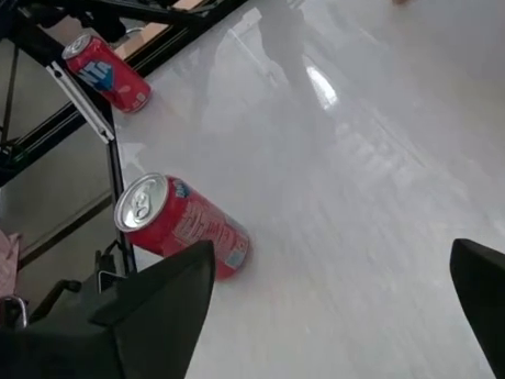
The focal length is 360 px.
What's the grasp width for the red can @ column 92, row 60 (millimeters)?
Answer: About 63 mm
